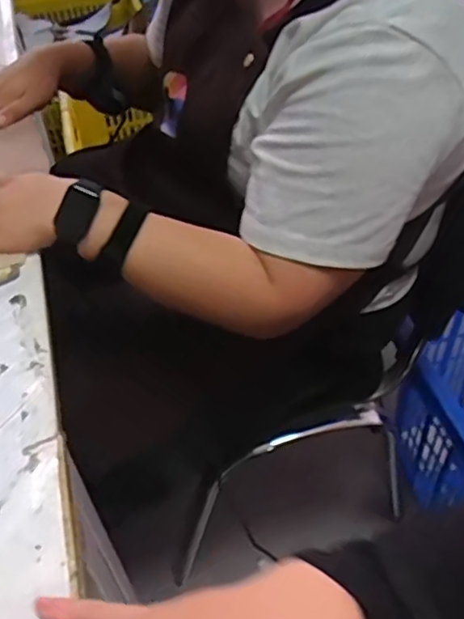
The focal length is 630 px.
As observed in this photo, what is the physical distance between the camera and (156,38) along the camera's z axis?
0.748 meters

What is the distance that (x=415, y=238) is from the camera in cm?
67.9

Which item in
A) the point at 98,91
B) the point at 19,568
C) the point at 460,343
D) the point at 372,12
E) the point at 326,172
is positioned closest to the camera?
the point at 19,568

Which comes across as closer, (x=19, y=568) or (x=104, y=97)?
(x=19, y=568)

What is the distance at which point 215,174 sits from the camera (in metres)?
0.635

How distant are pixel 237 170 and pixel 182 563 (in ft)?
2.518

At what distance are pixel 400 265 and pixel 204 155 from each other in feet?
0.800

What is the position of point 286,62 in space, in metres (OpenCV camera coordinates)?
(0.045, -0.205, 0.514)

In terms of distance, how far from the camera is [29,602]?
0.379 m

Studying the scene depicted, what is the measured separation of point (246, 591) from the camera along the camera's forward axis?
323 mm

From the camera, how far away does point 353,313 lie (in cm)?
71.0

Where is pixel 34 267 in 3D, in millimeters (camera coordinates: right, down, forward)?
(-179, -38, 553)

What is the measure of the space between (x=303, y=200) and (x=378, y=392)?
0.416 m

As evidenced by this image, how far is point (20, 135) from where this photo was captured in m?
0.650

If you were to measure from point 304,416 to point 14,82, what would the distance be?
20.44 inches

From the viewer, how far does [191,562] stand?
3.500ft

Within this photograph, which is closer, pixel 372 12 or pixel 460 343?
pixel 372 12

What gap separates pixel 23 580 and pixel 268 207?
1.106ft

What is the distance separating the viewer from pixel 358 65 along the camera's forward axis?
1.584ft

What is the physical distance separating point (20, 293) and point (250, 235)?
0.690ft

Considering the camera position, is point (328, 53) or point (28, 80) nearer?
point (328, 53)

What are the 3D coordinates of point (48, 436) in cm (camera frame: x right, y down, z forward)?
(-13.1, 9.1, 44.5)

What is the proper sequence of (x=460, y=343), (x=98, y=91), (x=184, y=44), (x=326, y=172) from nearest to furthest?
(x=326, y=172)
(x=184, y=44)
(x=98, y=91)
(x=460, y=343)
